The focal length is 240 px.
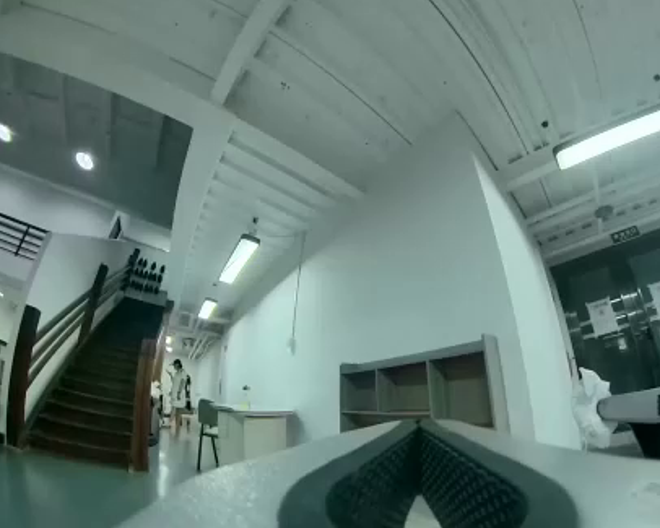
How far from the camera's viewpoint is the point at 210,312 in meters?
4.382

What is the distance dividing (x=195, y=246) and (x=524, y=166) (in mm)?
3724

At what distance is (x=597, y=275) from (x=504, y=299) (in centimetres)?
284.1

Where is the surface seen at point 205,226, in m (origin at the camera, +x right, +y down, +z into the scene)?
(-1.452, -0.450, 2.925)

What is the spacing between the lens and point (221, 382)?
14.978 feet

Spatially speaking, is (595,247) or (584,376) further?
(595,247)

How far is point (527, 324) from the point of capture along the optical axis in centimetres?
79.8

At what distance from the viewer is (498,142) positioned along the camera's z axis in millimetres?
1568

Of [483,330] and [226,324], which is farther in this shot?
[226,324]

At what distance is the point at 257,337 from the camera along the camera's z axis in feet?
10.622

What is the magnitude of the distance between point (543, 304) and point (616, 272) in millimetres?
2169

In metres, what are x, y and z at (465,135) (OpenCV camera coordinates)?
(0.799, -0.858, 1.341)

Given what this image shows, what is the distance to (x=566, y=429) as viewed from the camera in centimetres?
73.8

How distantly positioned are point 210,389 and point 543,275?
6.231 m

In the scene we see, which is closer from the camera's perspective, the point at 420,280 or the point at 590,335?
the point at 420,280

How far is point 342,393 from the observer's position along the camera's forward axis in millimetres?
1265

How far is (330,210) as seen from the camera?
252.8cm

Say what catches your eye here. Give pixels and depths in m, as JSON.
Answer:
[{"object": "wad", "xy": [592, 400], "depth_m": 0.129}]
